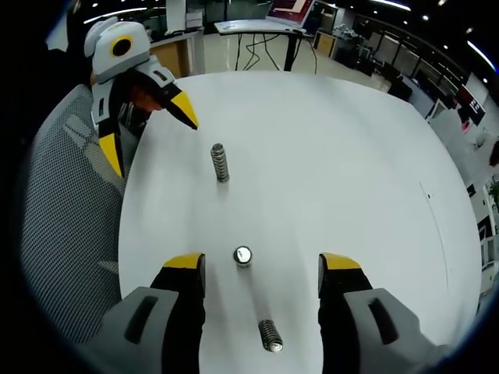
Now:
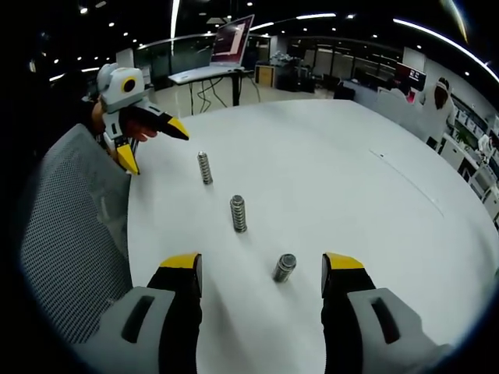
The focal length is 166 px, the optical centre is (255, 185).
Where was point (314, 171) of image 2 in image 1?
[359, 200]
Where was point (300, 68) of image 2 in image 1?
[362, 48]
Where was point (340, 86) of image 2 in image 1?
[399, 79]
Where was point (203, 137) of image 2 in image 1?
[237, 105]
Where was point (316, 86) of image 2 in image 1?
[374, 70]
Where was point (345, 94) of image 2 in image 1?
[401, 92]
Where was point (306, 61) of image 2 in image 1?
[370, 43]
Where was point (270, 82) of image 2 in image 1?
[329, 53]
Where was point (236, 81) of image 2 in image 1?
[293, 42]
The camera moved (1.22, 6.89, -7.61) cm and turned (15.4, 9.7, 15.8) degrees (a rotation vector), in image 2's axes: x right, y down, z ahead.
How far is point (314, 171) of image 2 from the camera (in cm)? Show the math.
In image 1: (359, 200)
Lens distortion: too large to triangulate
Depth by eye ≈ 29.9 cm
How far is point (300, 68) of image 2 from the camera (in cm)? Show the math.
In image 1: (362, 48)
Lens distortion: too large to triangulate
Depth by eye ≈ 364.8 cm
